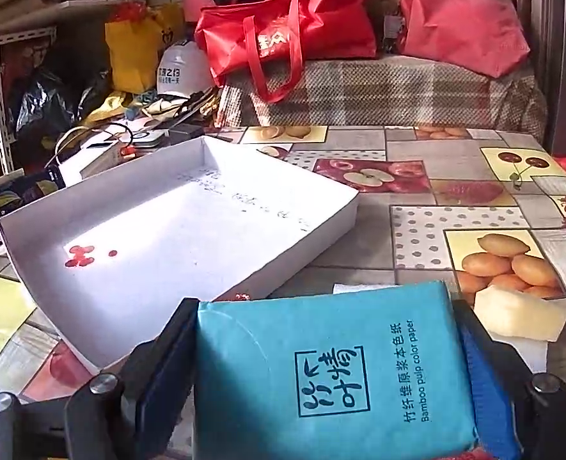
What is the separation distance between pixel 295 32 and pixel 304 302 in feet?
2.52

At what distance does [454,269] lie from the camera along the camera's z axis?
1.110ft

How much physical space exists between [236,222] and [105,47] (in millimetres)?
1011

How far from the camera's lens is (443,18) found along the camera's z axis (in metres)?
0.67

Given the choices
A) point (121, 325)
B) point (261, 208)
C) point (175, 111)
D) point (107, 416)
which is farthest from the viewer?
point (175, 111)

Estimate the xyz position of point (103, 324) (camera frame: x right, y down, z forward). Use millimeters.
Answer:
(-149, 78, 296)

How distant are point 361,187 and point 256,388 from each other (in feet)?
1.43

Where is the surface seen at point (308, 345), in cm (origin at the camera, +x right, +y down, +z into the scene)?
(0.6, 2.9, 9.6)

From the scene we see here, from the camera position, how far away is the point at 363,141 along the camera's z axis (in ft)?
2.16

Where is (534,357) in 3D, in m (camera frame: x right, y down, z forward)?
(0.157, 0.085, 0.205)

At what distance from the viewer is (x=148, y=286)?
1.113 feet

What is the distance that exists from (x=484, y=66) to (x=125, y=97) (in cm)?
95.4

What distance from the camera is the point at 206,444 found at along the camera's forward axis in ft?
0.28

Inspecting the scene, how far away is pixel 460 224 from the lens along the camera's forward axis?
0.40m

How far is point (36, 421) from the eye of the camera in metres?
0.07

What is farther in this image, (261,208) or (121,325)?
(261,208)

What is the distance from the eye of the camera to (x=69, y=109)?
39.79 inches

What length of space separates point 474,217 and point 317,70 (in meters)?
0.54

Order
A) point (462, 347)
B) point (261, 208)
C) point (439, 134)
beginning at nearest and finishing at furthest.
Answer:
point (462, 347)
point (261, 208)
point (439, 134)

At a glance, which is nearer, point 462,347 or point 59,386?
point 462,347

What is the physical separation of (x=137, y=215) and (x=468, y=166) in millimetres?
458

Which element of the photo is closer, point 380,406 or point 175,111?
point 380,406

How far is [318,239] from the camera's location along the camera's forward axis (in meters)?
0.35
